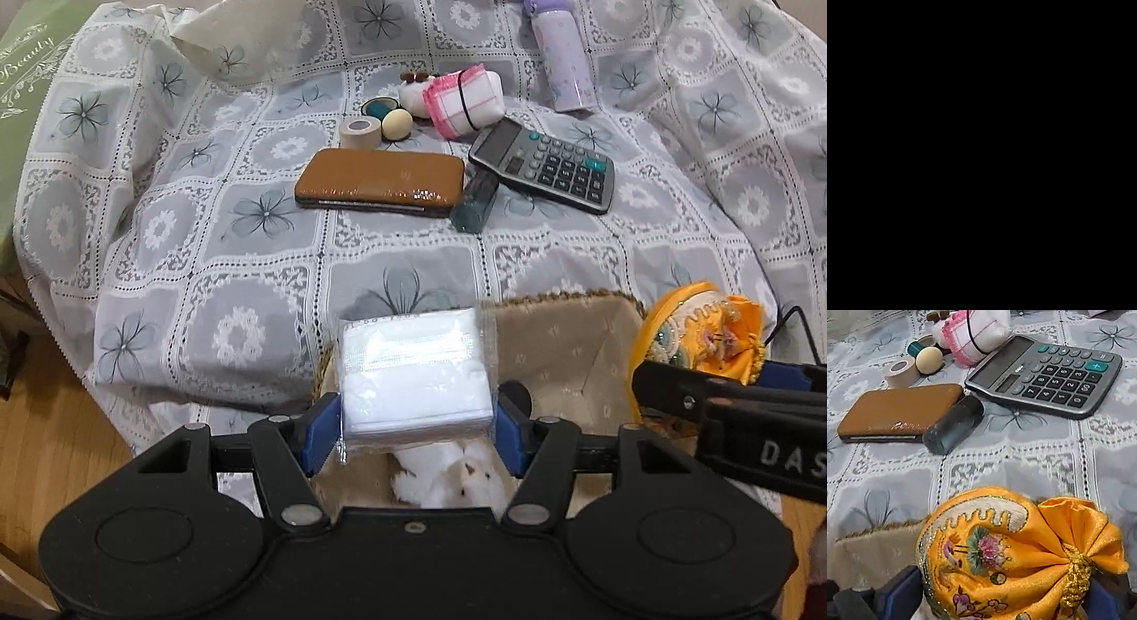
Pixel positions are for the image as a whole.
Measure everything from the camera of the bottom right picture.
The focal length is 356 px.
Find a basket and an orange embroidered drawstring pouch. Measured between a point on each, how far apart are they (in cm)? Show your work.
Basket: pixel (875, 553), depth: about 30.5 cm
Orange embroidered drawstring pouch: pixel (1017, 568), depth: about 11.9 cm
Gap in the image plane: about 12.5 cm
Depth gap = 30.5 - 11.9 = 18.6 cm
Distance = sqrt(gap in the image plane^2 + depth gap^2) = sqrt(12.5^2 + 18.6^2) = 22.4 cm
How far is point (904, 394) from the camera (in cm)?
39.7
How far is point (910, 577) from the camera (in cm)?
12.0
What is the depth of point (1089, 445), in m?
0.283
